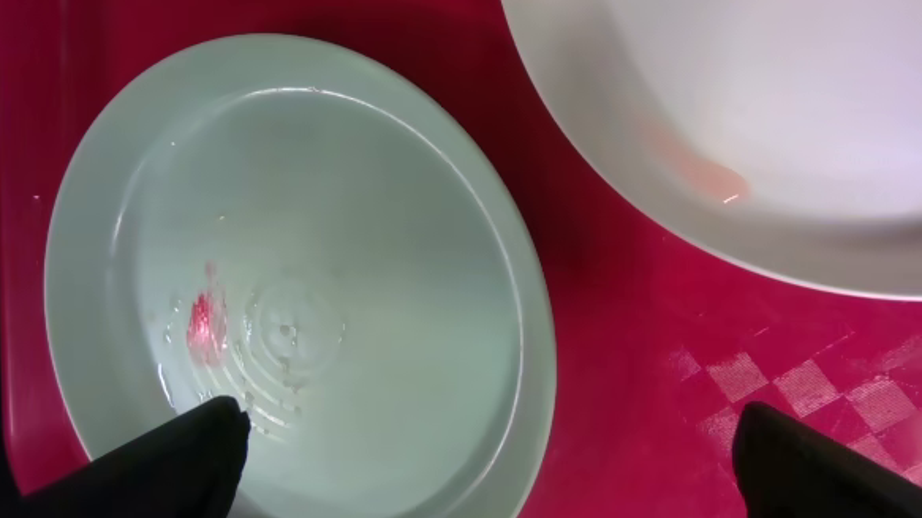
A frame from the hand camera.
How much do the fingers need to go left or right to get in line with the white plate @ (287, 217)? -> left 6.9 centimeters
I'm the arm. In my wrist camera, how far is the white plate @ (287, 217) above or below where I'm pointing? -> up 0.5 centimeters
